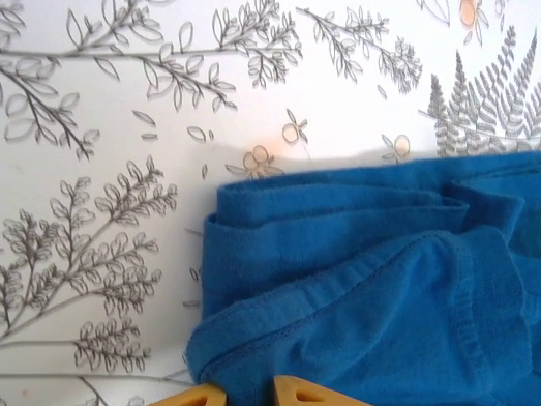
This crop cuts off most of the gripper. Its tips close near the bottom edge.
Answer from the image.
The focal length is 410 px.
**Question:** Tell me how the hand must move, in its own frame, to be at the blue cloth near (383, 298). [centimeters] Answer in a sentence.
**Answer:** In the end effector's own frame, reaching the blue cloth near (383, 298) takes a move of 3.8 centimetres right, 0.8 centimetres up and 3.0 centimetres forward.

